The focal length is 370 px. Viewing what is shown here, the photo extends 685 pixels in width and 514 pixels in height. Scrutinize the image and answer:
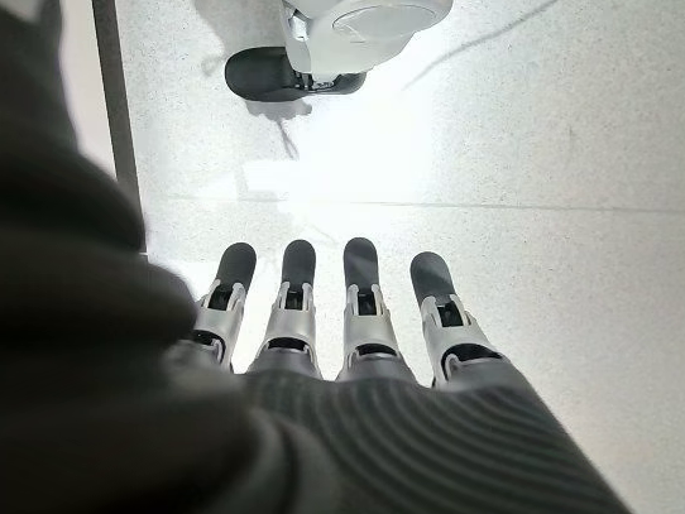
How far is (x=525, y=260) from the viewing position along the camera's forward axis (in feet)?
1.951

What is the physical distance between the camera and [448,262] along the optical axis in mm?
590

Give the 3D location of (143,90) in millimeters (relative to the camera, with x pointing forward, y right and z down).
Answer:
(476, -266, -224)

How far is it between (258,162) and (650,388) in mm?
729

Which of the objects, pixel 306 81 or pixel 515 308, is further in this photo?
pixel 515 308

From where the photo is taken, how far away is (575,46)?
1.649 feet

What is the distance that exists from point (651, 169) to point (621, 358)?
0.296m

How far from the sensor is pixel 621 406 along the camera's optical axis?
2.243 ft

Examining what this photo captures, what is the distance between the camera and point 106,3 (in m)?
0.438

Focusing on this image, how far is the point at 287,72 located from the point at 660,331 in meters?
0.679

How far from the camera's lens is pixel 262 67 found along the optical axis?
455 mm

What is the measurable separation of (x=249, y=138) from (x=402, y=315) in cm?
35.7

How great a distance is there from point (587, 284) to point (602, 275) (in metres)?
0.023

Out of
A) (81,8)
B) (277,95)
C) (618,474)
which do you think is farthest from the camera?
(618,474)

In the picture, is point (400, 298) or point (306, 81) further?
point (400, 298)

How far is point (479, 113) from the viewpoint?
0.524 metres

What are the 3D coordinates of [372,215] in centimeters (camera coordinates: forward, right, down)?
(56.1, 4.3, -6.2)

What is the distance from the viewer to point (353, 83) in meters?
0.489

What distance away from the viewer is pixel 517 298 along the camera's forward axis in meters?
0.613

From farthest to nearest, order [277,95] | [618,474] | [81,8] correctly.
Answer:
1. [618,474]
2. [277,95]
3. [81,8]

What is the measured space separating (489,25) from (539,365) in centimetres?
50.9

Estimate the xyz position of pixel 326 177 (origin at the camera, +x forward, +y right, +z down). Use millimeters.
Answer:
(538, -23, -114)
